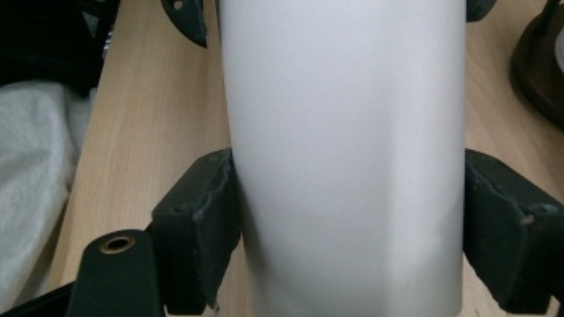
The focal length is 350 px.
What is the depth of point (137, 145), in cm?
21.7
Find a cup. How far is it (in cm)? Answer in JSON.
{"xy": [343, 137], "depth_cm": 7.0}
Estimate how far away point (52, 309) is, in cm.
6.4
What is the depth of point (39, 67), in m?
0.262
